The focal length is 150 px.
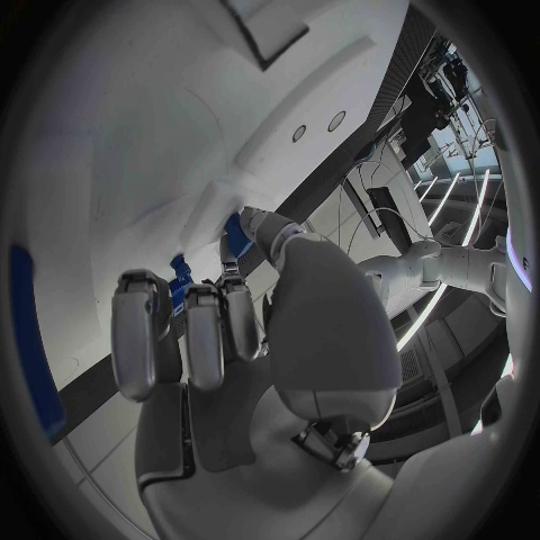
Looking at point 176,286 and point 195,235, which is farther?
point 176,286

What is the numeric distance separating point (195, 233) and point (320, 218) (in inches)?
50.95

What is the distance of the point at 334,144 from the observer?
0.495ft

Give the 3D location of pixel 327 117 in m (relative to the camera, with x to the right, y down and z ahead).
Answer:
(0.050, -0.097, 0.092)

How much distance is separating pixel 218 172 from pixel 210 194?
0.014m

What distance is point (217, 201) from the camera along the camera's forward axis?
10.2cm

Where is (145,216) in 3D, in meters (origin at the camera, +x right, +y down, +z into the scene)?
(-0.059, -0.021, 0.060)

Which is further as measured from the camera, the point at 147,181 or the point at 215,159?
the point at 215,159

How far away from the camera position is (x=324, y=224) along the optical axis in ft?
4.123

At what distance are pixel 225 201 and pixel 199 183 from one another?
1.37 inches

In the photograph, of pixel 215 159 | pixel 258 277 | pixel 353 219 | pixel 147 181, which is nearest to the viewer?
pixel 147 181

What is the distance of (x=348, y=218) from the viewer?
116.1 cm

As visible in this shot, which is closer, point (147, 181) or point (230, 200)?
point (147, 181)

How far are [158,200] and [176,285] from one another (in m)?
0.107

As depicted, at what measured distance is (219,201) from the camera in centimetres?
10.3

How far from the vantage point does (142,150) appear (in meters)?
0.036

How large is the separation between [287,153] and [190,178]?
79 mm

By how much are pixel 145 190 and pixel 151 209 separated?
0.040 feet

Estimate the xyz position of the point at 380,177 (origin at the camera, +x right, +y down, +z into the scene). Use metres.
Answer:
(0.933, -0.598, 0.934)

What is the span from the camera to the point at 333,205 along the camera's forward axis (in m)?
1.176

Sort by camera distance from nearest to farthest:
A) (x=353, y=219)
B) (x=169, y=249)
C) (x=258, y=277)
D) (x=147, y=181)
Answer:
(x=147, y=181)
(x=169, y=249)
(x=353, y=219)
(x=258, y=277)

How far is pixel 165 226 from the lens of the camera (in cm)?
7.9

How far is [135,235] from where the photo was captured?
0.204 feet
